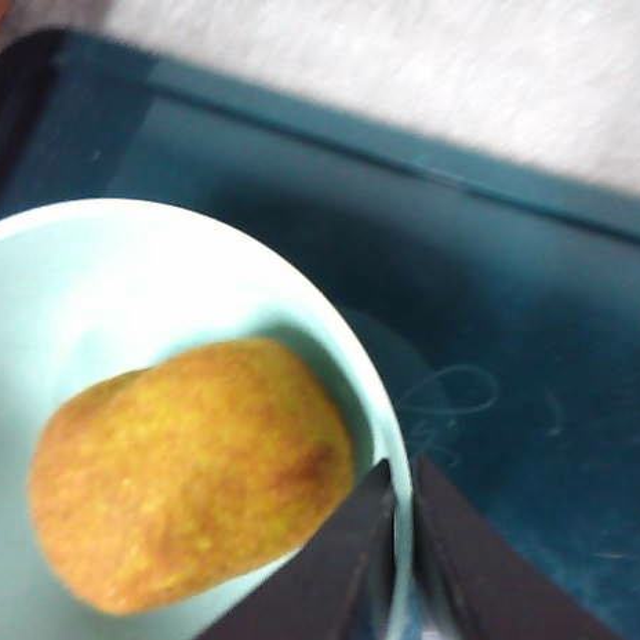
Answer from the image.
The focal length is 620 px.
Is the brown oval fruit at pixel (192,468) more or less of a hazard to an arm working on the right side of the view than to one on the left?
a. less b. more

a. less

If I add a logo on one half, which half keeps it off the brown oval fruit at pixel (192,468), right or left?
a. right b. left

a. right

